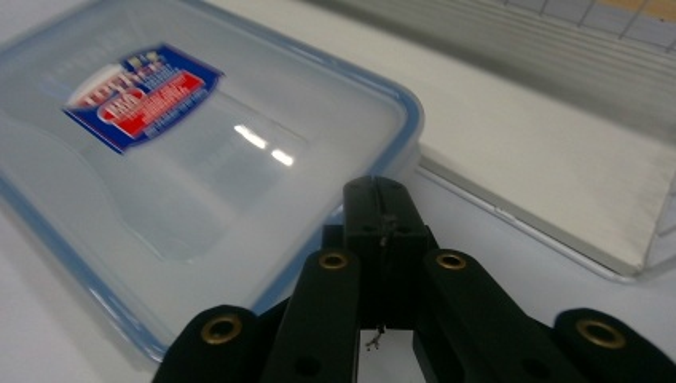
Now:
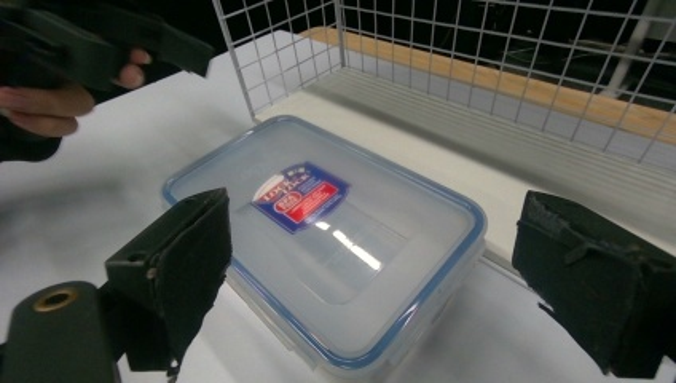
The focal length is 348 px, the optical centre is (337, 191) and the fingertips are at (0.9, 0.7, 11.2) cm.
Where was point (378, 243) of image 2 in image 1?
[258, 157]
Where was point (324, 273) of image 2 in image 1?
[167, 211]
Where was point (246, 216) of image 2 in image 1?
[52, 129]
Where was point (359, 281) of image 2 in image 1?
[222, 219]
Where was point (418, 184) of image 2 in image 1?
[324, 67]
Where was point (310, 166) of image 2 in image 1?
[165, 50]
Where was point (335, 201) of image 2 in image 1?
[195, 100]
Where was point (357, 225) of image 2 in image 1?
[228, 133]
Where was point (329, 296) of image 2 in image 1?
[170, 245]
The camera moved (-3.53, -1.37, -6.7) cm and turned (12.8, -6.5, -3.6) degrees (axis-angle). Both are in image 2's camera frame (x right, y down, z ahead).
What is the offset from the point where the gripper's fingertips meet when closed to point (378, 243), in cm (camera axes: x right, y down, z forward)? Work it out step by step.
Same point in image 1: (258, 157)
Lens distortion: small
With the camera's turn undone = (258, 157) rotated by (-12.8, 6.5, 3.6) degrees = (298, 231)
Parallax in x = 298 − 378 = -80 px
Pixels from centre = 298 − 337 = -39 px
Depth = (focal length × move right − pixels from centre × move ahead) / parallax = (348 × (-3.53) − (-39) × (-6.7)) / (-80) = (-1228.44 − 261.3) / (-80) = -1489.74 / (-80) = 18.6 cm
Right of the camera = (x − centre x) × depth / focal length = (378 − 337) × 18.6 / 348 = 2.2 cm
Down from the camera = (y − centre y) × depth / focal length = (243 − 191) × 18.6 / 348 = 2.8 cm
Offset = (right, down, depth) − fingertips = (2.2, 2.8, 18.6) − (0.9, 0.7, 11.2) = (1.3, 2.1, 7.4) cm
Between the fingers? no
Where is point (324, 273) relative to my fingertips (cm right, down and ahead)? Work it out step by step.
Same point in image 1: (167, 211)
Lens distortion: small
With the camera's turn undone = (167, 211) rotated by (-12.8, 6.5, 3.6) degrees = (205, 279)
Parallax in x = 205 − 324 = -119 px
Pixels from centre = 205 − 337 = -132 px
Depth = (focal length × move right − pixels from centre × move ahead) / parallax = (348 × (-3.53) − (-132) × (-6.7)) / (-119) = (-1228.44 − 884.4) / (-119) = -2112.84 / (-119) = 17.8 cm
Right of the camera = (x − centre x) × depth / focal length = (324 − 337) × 17.8 / 348 = -0.7 cm
Down from the camera = (y − centre y) × depth / focal length = (273 − 191) × 17.8 / 348 = 4.2 cm
Offset = (right, down, depth) − fingertips = (-0.7, 4.2, 17.8) − (0.9, 0.7, 11.2) = (-1.6, 3.5, 6.6) cm
Between the fingers? no
